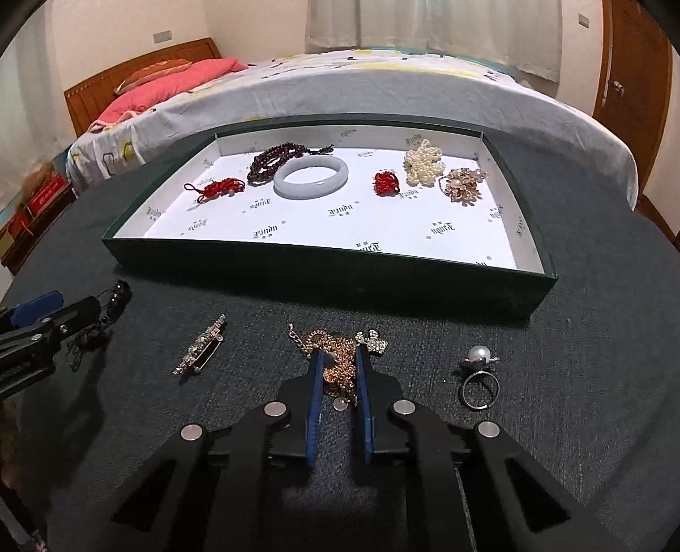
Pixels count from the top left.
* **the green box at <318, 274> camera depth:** 14 cm
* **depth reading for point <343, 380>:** 12 cm
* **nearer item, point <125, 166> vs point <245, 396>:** point <245, 396>
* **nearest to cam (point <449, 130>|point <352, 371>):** point <352, 371>
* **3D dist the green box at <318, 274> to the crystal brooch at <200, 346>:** 7 cm
